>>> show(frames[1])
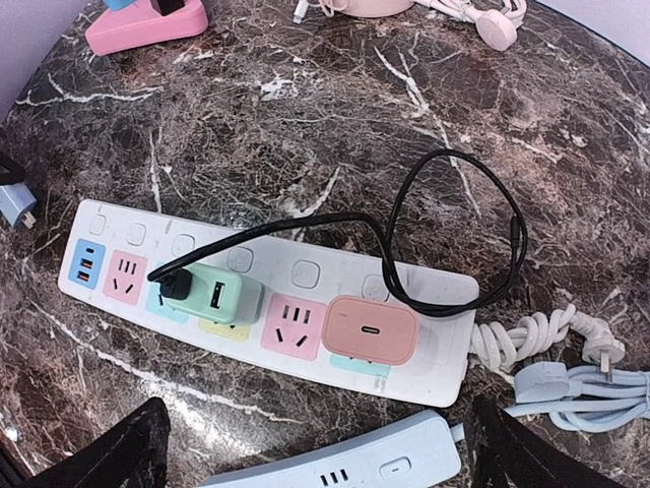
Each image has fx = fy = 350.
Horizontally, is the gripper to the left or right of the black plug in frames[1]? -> right
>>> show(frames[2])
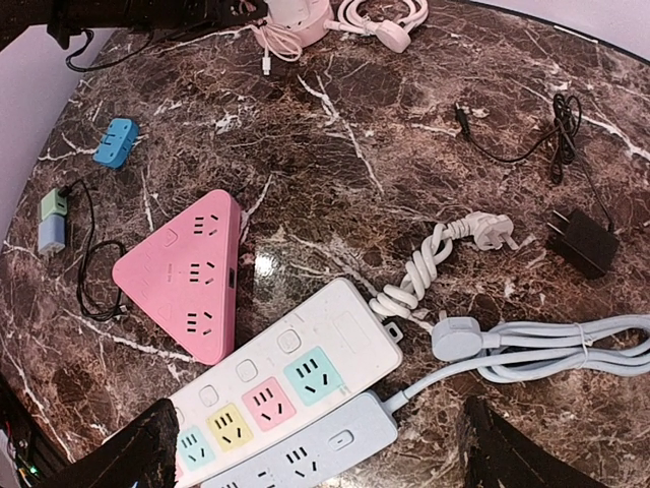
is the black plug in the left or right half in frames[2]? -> right
